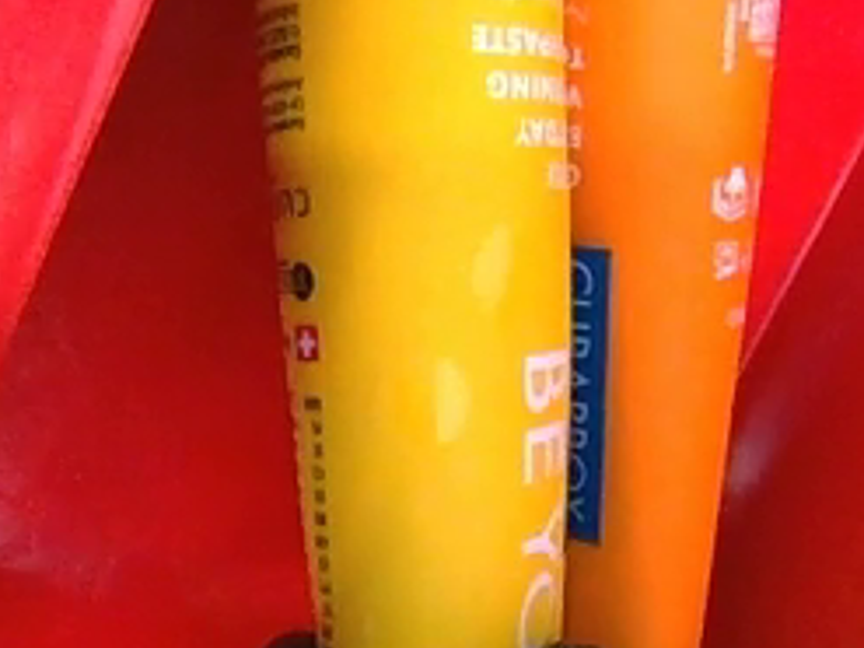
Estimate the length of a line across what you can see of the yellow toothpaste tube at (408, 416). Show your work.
True size ≈ 2.5 cm
Endpoints: (295, 422), (564, 409)
Size in pixels = sqrt((564 - 295)^2 + (422 - 409)^2) = 269 px
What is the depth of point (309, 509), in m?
0.13
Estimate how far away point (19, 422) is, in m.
0.16
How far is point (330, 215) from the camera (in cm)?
11.8
